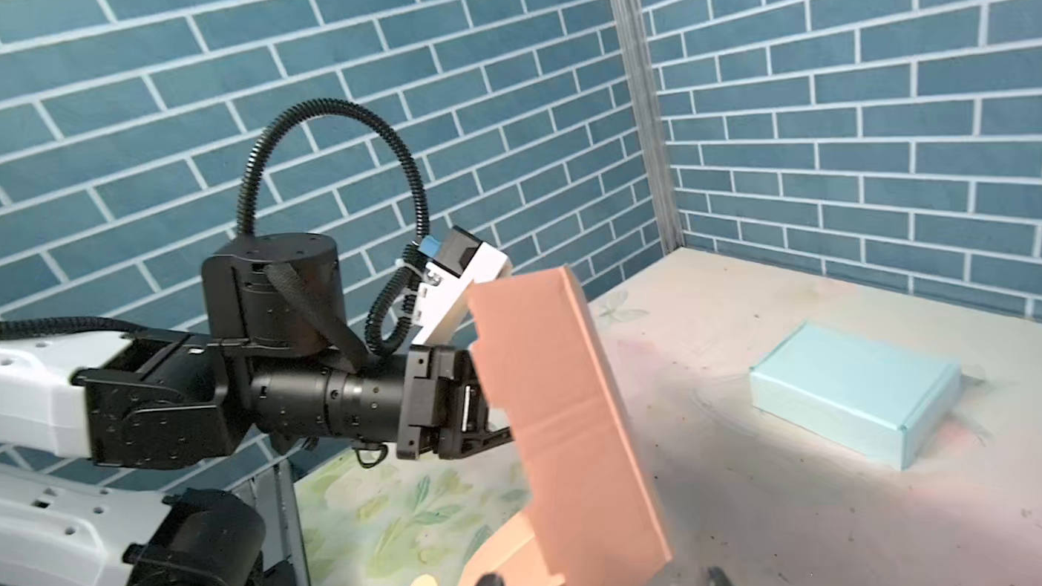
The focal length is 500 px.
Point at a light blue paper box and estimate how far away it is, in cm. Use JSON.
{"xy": [865, 393], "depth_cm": 45.2}
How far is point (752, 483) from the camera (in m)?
0.456
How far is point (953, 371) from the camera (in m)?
0.448
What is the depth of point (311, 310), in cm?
30.1
